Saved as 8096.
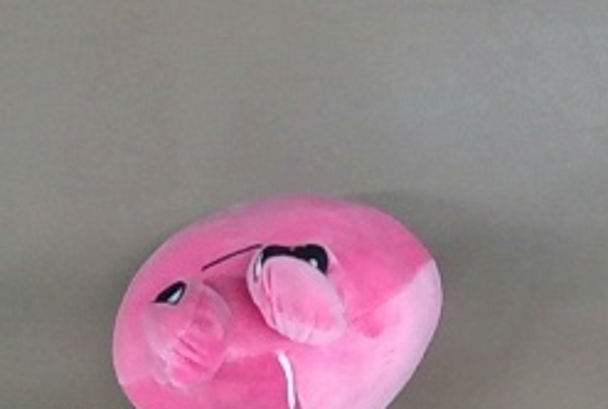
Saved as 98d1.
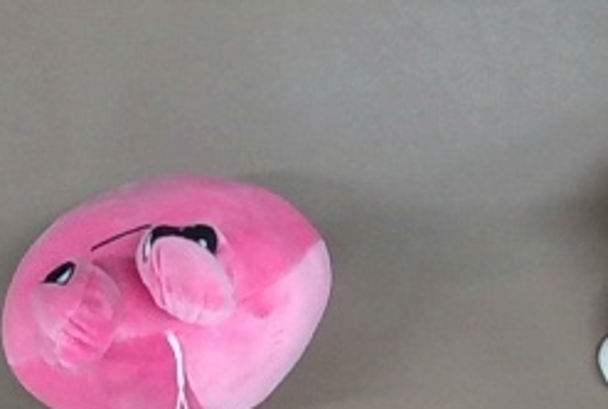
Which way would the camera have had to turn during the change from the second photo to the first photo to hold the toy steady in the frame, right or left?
Right
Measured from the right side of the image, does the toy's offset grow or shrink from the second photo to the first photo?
Shrink
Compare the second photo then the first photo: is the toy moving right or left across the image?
Right
